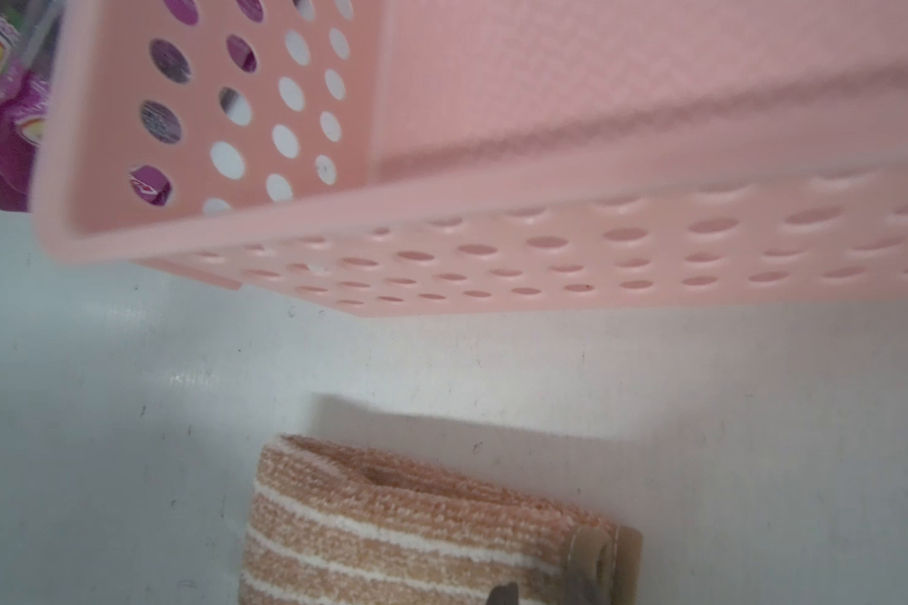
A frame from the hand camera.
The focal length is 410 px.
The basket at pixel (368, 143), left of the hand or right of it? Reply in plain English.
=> The answer is left.
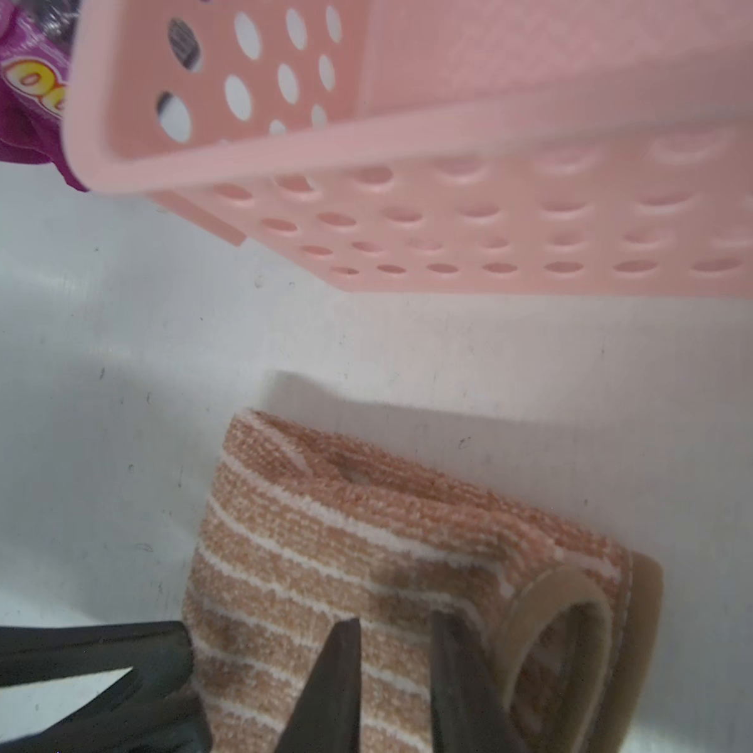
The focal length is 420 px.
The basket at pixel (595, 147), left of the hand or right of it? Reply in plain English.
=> The answer is right.
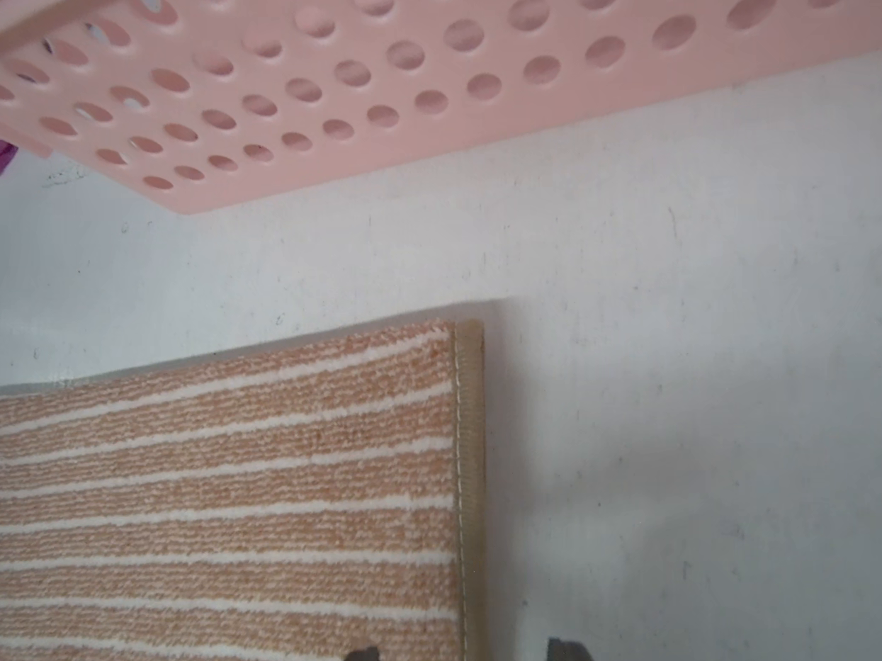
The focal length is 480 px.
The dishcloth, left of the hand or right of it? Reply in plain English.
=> The answer is left.
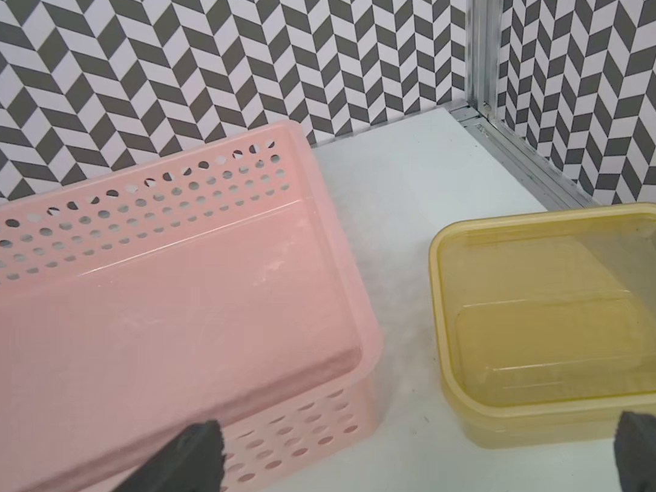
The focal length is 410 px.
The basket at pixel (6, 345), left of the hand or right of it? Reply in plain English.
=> The answer is left.
